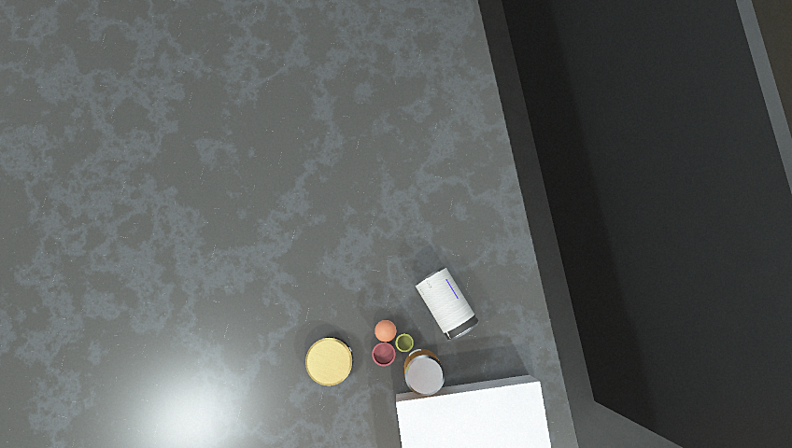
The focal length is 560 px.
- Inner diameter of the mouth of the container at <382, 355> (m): 0.037 metres
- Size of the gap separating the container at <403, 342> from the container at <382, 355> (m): 0.005 metres
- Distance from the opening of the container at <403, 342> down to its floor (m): 0.017 metres
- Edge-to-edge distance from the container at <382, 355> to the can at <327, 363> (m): 0.036 metres
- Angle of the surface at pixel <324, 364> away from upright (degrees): 90°
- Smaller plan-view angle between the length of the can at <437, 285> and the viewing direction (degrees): 30°
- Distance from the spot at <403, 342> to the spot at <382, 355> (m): 0.047 metres
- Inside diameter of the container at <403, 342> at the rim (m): 0.027 metres
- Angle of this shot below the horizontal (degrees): 83°
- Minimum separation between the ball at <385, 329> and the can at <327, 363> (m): 0.053 metres
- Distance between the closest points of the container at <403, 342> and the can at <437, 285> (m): 0.055 metres
